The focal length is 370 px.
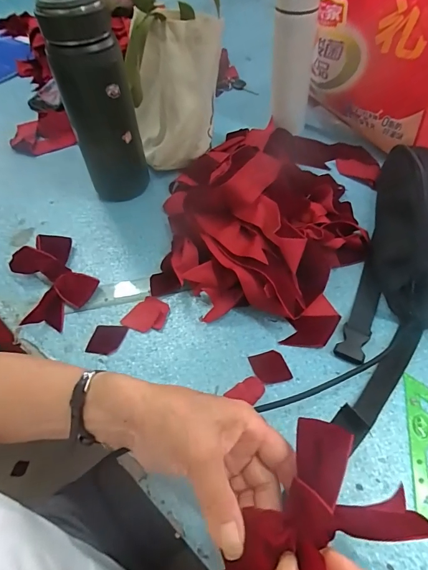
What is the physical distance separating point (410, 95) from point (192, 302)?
0.408 metres

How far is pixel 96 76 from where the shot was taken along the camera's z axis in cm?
41.1

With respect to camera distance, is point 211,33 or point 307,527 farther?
point 211,33

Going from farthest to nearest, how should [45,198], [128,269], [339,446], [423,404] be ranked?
[45,198] > [128,269] > [423,404] > [339,446]

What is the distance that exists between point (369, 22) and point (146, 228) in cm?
41.2

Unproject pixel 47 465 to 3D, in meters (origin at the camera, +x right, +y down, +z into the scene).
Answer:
(-0.207, 0.223, 0.502)

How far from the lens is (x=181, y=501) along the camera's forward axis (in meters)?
0.318

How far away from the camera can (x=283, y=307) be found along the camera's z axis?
1.291 ft

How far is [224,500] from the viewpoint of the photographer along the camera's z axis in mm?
240

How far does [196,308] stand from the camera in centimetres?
43.0

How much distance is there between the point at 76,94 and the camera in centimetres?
43.5

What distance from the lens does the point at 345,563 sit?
22.7 cm

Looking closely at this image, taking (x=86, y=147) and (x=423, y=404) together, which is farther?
(x=86, y=147)

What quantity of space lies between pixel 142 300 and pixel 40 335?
111 millimetres

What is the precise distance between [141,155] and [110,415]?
0.357m

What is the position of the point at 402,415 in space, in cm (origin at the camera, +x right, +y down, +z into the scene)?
(17.3, 11.9, 34.5)

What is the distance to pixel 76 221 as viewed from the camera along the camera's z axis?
0.526m

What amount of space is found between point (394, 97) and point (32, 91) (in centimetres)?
70.8

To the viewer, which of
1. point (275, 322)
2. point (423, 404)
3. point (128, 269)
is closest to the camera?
point (423, 404)

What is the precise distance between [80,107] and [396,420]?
48.5 cm

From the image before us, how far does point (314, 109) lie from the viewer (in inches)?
24.72

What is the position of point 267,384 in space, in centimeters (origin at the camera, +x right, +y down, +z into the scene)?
(5.3, 9.6, 37.2)

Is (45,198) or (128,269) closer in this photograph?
(128,269)
